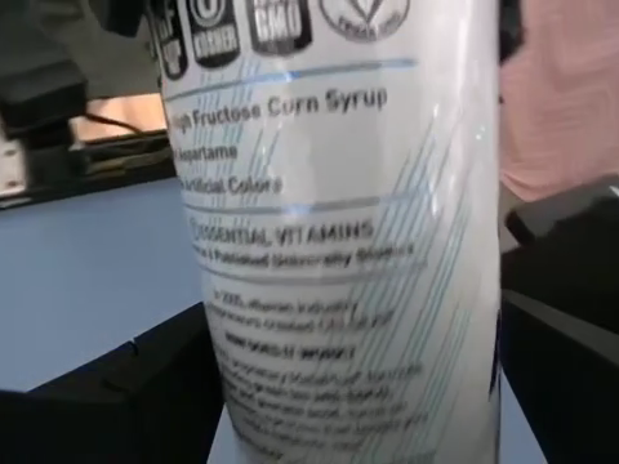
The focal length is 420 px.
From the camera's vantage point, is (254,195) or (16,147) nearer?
(254,195)

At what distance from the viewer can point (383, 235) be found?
63mm

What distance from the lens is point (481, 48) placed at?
0.063 meters

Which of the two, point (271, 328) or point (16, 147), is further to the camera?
point (16, 147)

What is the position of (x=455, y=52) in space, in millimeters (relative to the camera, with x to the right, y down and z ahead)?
(22, -26, 60)

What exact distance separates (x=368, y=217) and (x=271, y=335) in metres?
0.025

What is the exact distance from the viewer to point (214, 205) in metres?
0.069

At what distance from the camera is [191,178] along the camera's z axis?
0.233 feet

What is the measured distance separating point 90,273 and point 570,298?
1.988ft

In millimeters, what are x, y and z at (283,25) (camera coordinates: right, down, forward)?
(-4, -28, 57)

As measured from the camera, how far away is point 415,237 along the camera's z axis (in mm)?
64

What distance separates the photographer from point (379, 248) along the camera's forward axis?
0.063 metres

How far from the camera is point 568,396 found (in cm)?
7.5

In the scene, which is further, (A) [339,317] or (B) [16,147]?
(B) [16,147]

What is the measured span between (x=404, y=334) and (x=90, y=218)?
1.571 ft

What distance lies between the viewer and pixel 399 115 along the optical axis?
2.36 inches

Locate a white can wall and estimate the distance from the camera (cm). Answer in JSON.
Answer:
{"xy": [351, 258], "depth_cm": 6.3}
